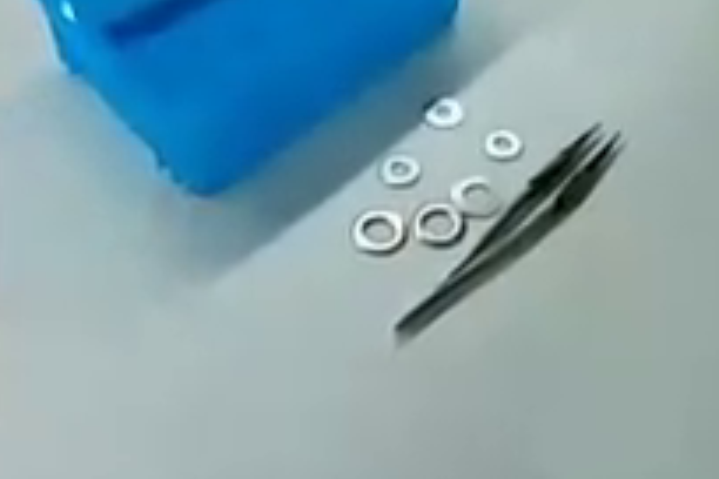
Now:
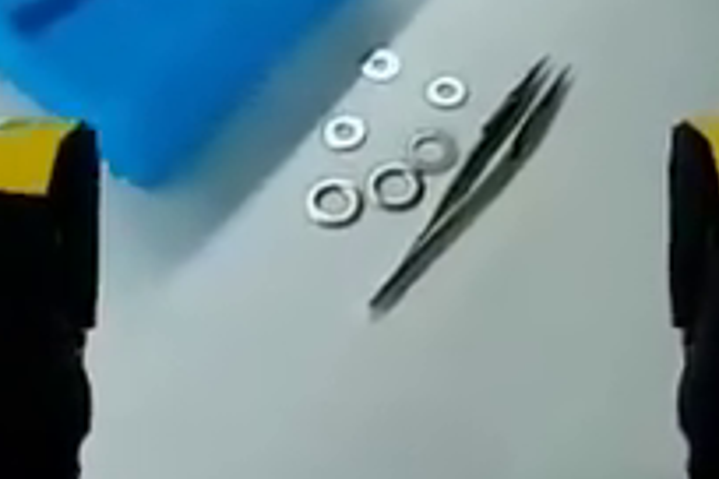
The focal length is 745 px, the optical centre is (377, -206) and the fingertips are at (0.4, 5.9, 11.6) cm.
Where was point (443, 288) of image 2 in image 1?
[476, 322]
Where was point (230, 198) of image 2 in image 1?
[283, 217]
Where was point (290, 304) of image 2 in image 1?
[325, 321]
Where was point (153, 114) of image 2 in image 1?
[222, 131]
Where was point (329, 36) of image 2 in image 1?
[398, 81]
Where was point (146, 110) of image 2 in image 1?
[216, 127]
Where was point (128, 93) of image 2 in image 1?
[202, 109]
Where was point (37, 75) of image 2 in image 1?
[119, 82]
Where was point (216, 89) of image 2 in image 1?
[284, 116]
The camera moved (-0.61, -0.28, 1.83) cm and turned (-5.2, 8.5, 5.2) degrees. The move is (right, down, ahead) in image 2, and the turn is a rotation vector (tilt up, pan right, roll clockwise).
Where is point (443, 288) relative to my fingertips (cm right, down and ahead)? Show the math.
Match in image 1: (476, 322)
Lens distortion: too large to triangulate
Estimated depth ≈ 19.3 cm
Right of the camera ≈ 2.0 cm
Down from the camera ≈ 15.3 cm
Offset = (right, down, depth) - fingertips = (2.0, 15.3, 19.3) - (0.4, 5.9, 11.6) = (1.6, 9.4, 7.7) cm
Would the fingertips close on that exact spot? no
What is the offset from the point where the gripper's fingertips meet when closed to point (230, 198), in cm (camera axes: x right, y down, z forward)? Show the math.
Match in image 1: (283, 217)
Lens distortion: too large to triangulate
Estimated depth ≈ 22.1 cm
Right of the camera ≈ -4.9 cm
Down from the camera ≈ 13.6 cm
Offset = (right, down, depth) - fingertips = (-4.9, 13.6, 22.1) - (0.4, 5.9, 11.6) = (-5.3, 7.7, 10.5) cm
Would the fingertips close on that exact spot? no
